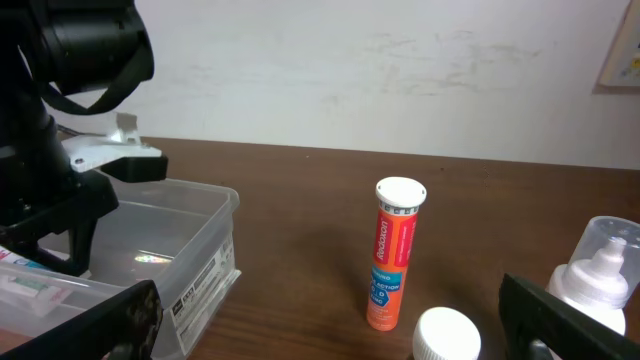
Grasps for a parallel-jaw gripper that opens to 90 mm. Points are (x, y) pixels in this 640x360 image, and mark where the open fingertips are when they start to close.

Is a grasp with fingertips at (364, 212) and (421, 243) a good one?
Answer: Yes

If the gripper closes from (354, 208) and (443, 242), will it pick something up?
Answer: Yes

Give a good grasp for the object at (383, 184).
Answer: [[358, 216], [435, 230]]

